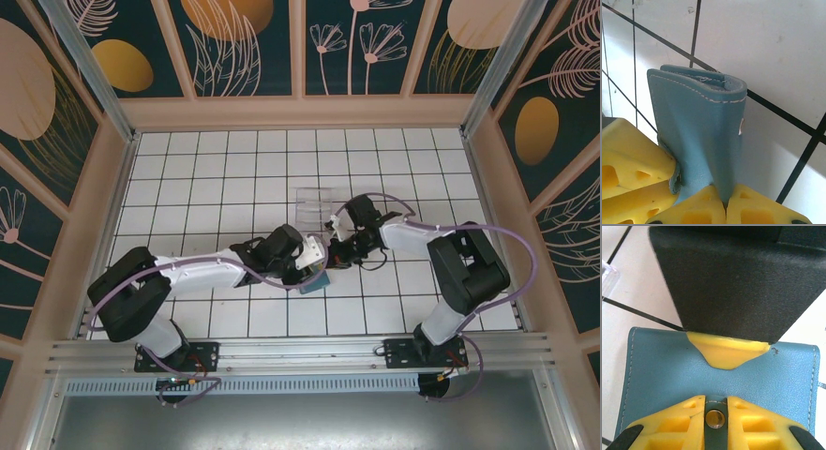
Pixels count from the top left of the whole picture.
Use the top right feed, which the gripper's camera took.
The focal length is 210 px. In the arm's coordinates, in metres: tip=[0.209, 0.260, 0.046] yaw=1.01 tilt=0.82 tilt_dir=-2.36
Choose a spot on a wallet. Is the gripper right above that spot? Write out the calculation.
Wallet: pixel (700, 130)
Going straight down, the gripper lands at: (774, 167)
Gap right in the picture ≈ -0.003 m
Gap up in the picture ≈ 0.033 m
Picture right, in the arm's axes = (cos(yaw), sin(yaw)) = (cos(1.01), sin(1.01)) = (0.532, 0.847)
Picture up, in the arm's axes = (-sin(yaw), cos(yaw)) = (-0.847, 0.532)
Move = gap right × picture right + gap up × picture up = -0.003 × (0.532, 0.847) + 0.033 × (-0.847, 0.532) = (-0.030, 0.015) m
Target = tip + move = (0.209, 0.260) + (-0.030, 0.015) = (0.179, 0.275) m
Distance to move = √((-0.030)² + 0.015²) = 0.034 m
Lined up (within 0.02 m)? 0.034 ≥ 0.02, so no
